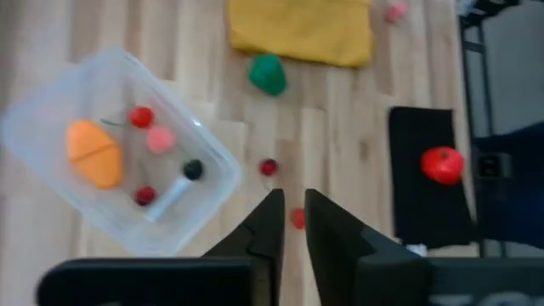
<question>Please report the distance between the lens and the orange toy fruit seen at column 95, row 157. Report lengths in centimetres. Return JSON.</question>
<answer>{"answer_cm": 27.3}</answer>
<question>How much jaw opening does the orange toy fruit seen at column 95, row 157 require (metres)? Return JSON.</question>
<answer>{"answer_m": 0.045}</answer>
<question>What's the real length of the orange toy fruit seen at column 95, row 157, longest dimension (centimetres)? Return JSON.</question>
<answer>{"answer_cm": 6.9}</answer>
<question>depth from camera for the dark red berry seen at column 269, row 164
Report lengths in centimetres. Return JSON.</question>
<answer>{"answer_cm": 36.3}</answer>
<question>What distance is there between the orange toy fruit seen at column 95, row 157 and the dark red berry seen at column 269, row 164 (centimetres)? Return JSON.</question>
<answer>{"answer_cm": 19.4}</answer>
